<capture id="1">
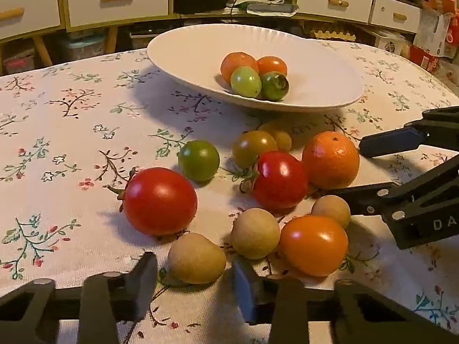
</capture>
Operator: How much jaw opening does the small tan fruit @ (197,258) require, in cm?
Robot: 2.9
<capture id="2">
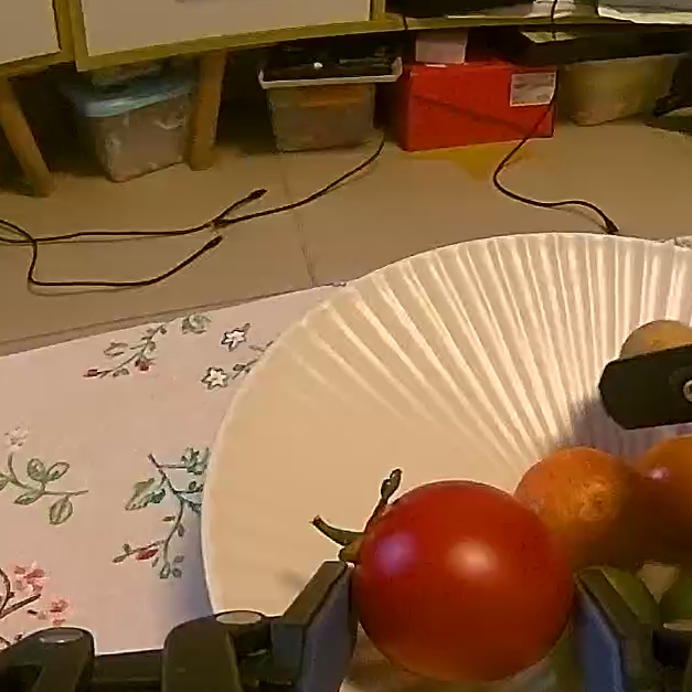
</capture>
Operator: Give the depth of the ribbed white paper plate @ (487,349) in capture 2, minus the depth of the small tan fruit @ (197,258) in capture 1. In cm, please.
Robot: 9.3
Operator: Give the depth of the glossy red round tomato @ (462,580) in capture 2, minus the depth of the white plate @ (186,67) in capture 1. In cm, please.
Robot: -16.4
